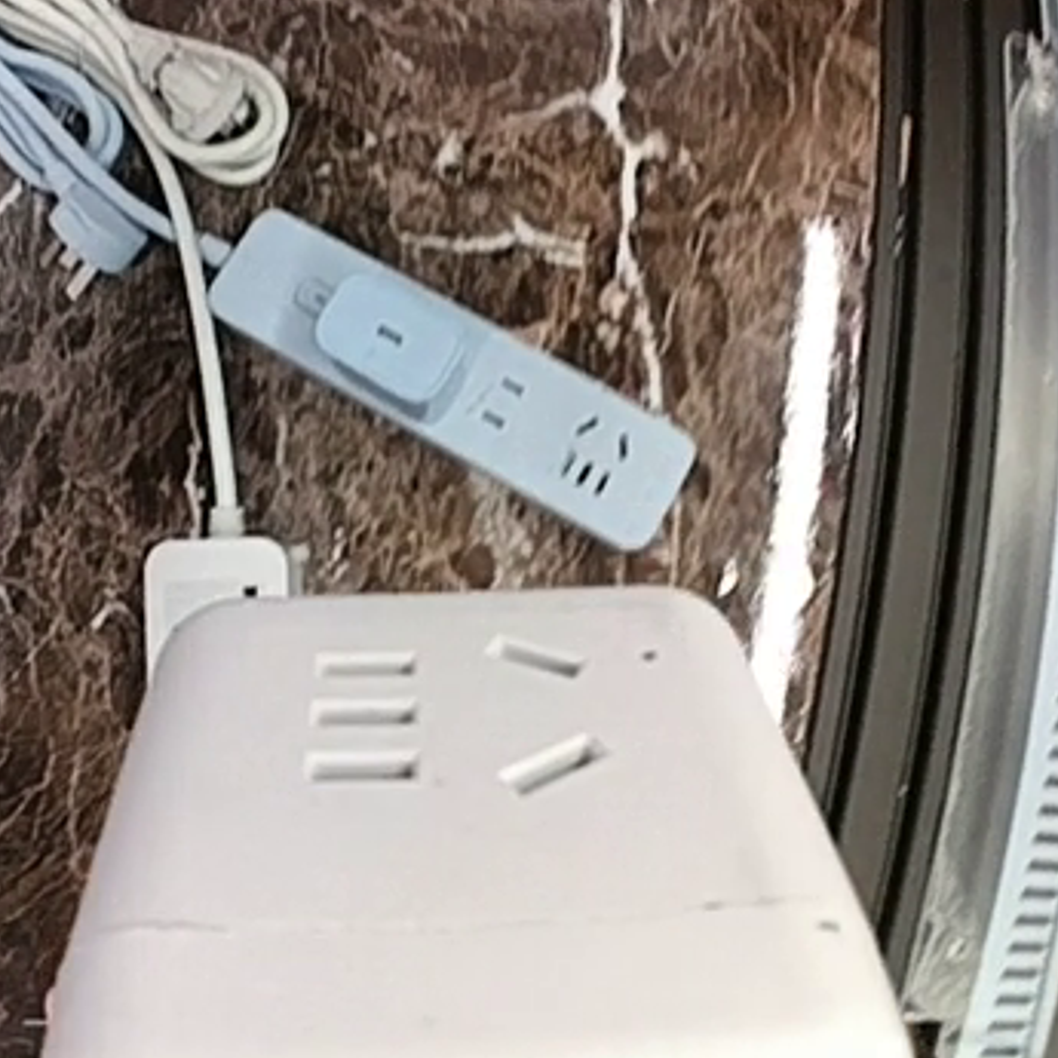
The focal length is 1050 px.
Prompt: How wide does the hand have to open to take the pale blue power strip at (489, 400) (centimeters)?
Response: Probably around 4.4cm.

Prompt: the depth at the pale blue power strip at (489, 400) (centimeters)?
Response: Depth: 34.8cm.

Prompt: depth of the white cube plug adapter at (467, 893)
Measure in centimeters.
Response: Maybe 6.4cm.

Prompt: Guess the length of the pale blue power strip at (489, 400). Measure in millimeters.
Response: Around 173mm, longest side.

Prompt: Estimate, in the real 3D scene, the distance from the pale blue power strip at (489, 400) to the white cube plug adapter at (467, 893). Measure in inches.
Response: About 11.3in apart.

